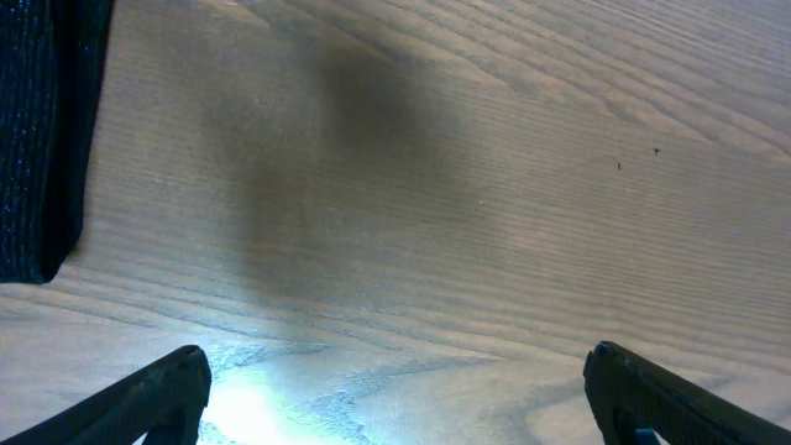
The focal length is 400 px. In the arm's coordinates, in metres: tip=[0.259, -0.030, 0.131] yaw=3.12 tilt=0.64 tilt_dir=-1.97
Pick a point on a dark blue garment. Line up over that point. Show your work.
Dark blue garment: pixel (53, 30)
Spot straight below the gripper: (330, 313)
Gap right in the image ≈ -0.138 m
Gap up in the image ≈ 0.136 m
Image right, in the arm's axes = (cos(yaw), sin(yaw)) = (cos(3.12), sin(3.12)) = (-1.000, 0.022)
Image up, in the arm's axes = (-sin(yaw), cos(yaw)) = (-0.022, -1.000)
Move = gap right × image right + gap up × image up = -0.138 × (-1.000, 0.022) + 0.136 × (-0.022, -1.000) = (0.135, -0.139) m
New position = tip + move = (0.259, -0.030) + (0.135, -0.139) = (0.394, -0.169) m
Distance to move = √(0.135² + (-0.139)²) = 0.194 m
Lined up before the move (within 0.02 m)? 0.194 ≥ 0.02, so no
